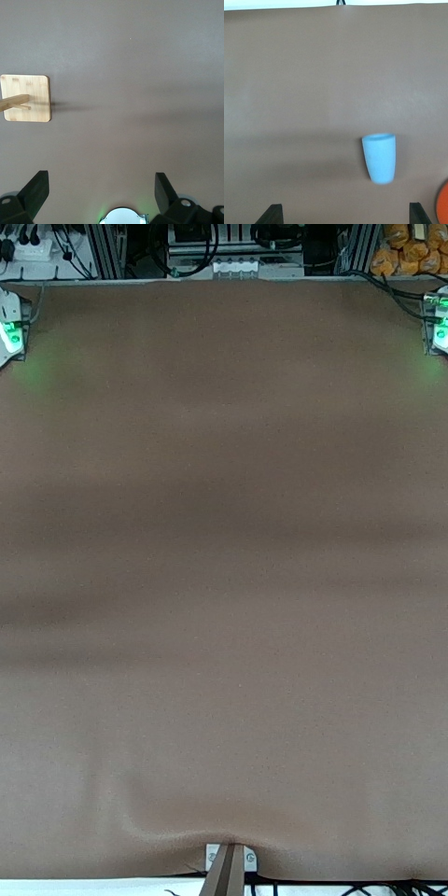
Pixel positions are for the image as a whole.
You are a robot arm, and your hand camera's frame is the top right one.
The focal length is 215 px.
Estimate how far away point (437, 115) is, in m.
0.534
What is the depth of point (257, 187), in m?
0.550
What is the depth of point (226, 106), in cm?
54.2
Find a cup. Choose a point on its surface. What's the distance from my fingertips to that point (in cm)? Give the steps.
Where the fingertips would meet: at (346, 206), depth ≈ 16.4 cm
Cup: at (379, 158), depth ≈ 47.7 cm
Ahead = object depth - fingertip depth = 47.7 - 16.4 = 31.3 cm
Right of the fingertips ≈ 5.3 cm
Down from the fingertips ≈ 0.7 cm
Total distance = sqrt(ahead^2 + right^2 + down^2) = sqrt(31.3^2 + 5.3^2 + 0.7^2) = 31.8 cm
